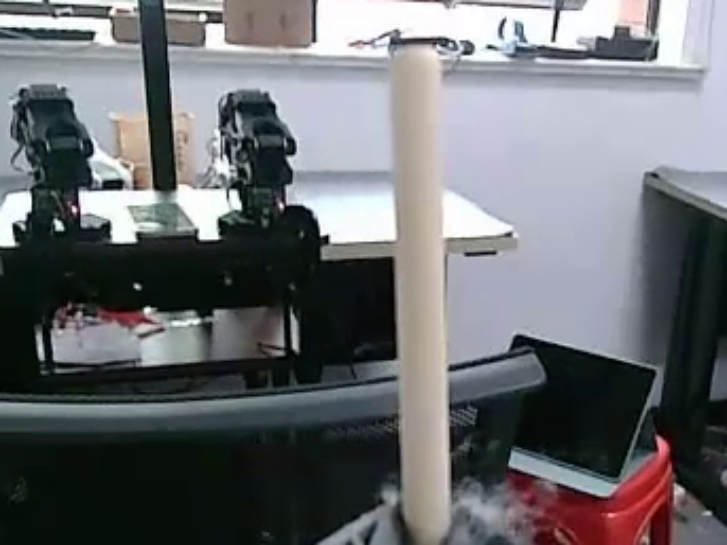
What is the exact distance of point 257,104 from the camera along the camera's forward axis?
1136 mm

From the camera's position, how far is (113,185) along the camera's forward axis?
4.499 ft

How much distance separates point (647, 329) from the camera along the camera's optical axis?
223.9 centimetres

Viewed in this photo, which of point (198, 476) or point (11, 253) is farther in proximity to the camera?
point (11, 253)

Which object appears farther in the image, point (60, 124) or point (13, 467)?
point (60, 124)

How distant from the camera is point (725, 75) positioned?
83.21 inches

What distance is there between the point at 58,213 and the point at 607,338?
4.795 feet

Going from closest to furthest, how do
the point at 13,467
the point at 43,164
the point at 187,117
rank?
the point at 13,467
the point at 43,164
the point at 187,117

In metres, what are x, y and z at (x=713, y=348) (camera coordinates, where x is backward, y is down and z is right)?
(-2.064, 0.168, 0.780)

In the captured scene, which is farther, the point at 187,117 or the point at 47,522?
the point at 187,117

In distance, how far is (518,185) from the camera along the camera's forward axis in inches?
81.41

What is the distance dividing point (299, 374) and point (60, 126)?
0.398m

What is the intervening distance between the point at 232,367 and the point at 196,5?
1.011 metres

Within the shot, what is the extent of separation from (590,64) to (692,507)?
3.194 ft

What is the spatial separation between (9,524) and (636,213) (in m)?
1.815

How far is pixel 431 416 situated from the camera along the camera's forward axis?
4.70 inches

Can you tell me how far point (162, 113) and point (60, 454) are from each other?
0.910 metres

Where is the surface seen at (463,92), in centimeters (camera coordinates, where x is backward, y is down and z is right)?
(-198.8, -36.9, 20.6)

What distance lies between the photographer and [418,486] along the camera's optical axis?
120mm

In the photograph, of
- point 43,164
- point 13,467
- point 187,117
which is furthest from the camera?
point 187,117

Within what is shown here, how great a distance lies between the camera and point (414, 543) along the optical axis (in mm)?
121

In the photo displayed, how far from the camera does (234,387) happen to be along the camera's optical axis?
1240 millimetres

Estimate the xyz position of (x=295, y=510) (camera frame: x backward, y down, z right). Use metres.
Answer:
(-0.569, 0.141, -0.041)
